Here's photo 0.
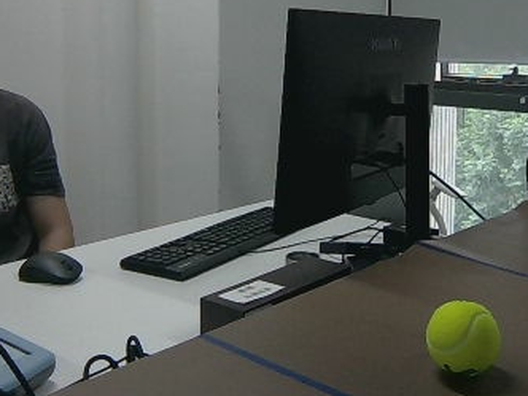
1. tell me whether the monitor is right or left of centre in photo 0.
right
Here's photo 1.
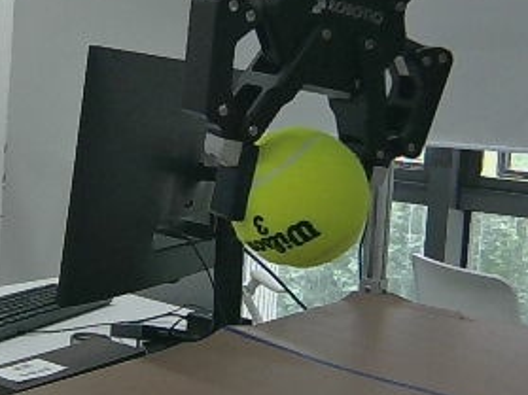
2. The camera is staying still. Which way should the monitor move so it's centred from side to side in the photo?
right
